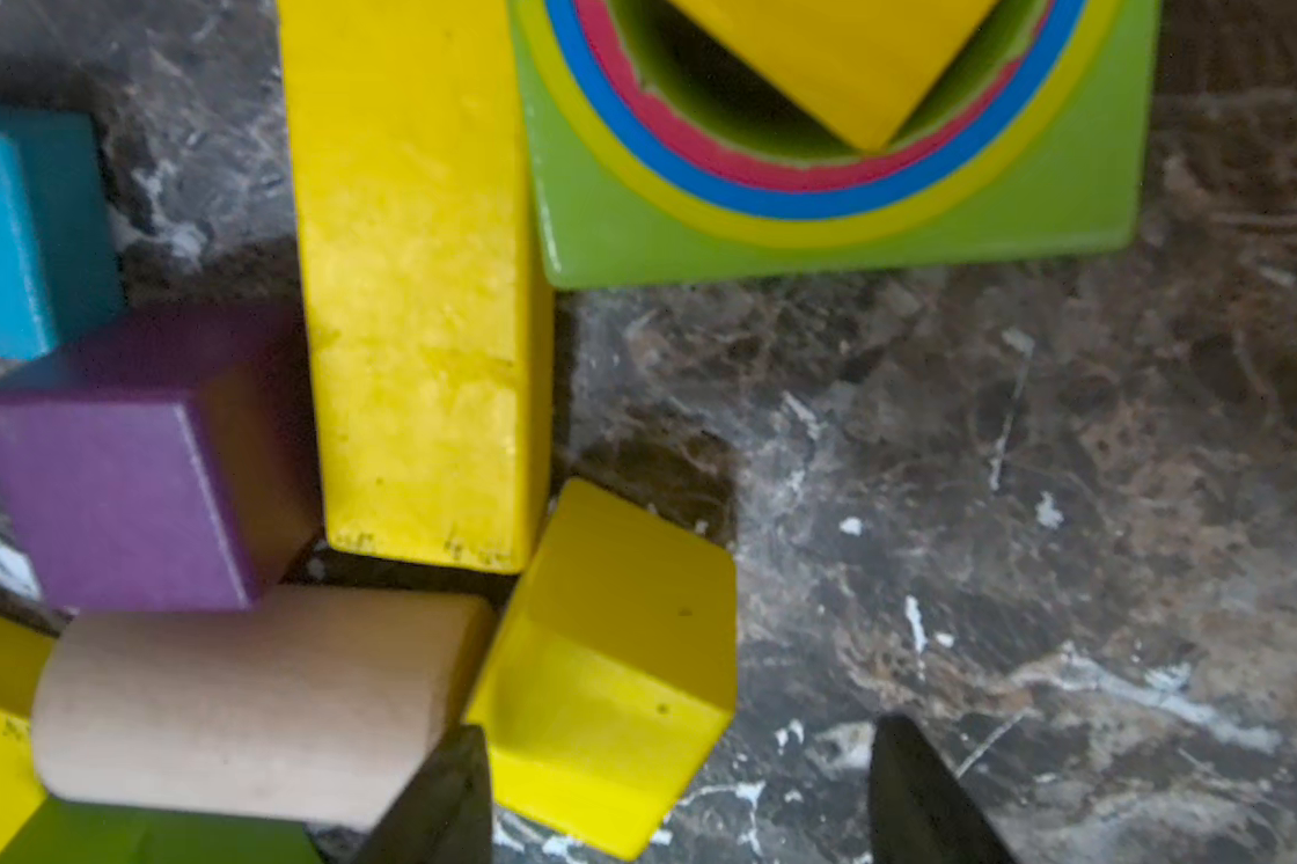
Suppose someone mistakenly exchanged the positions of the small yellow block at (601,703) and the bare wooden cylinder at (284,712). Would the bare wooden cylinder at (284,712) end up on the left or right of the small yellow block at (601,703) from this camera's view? Right
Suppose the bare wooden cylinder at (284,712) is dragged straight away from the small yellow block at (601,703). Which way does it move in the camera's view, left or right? Left
